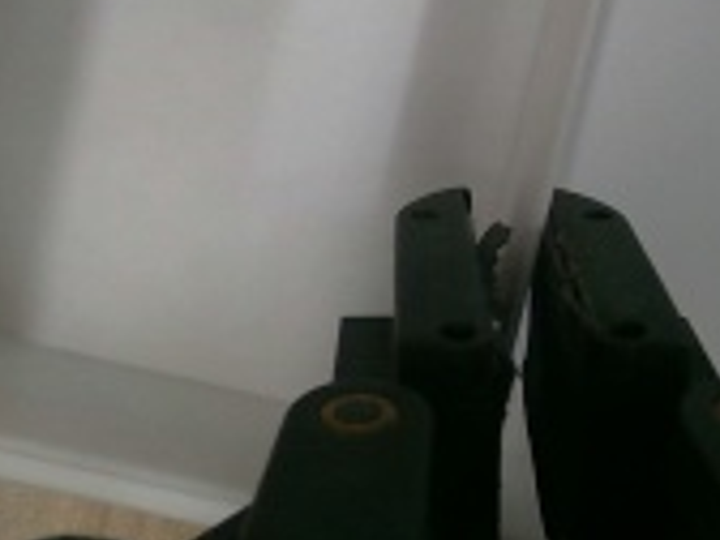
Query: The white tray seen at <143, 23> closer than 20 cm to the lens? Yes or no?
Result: yes
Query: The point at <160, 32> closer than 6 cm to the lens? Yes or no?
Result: no
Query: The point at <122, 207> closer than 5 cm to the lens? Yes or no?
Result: no
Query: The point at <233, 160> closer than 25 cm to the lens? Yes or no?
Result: yes
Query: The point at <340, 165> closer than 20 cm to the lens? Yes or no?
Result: yes
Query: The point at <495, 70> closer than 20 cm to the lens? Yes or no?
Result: yes
